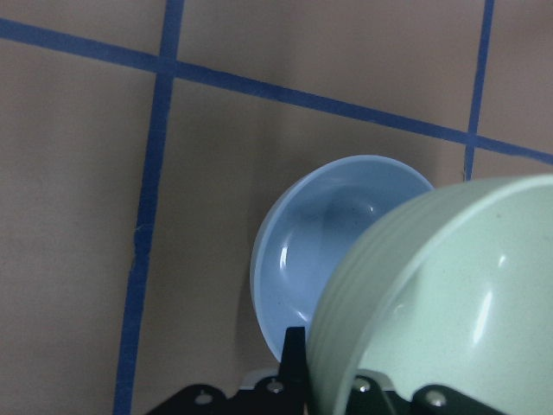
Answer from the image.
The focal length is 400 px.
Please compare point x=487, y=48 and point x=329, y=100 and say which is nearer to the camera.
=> Point x=329, y=100
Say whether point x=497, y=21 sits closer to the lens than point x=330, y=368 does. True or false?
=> False
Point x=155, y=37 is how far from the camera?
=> 229 mm
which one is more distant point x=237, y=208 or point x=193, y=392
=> Point x=237, y=208
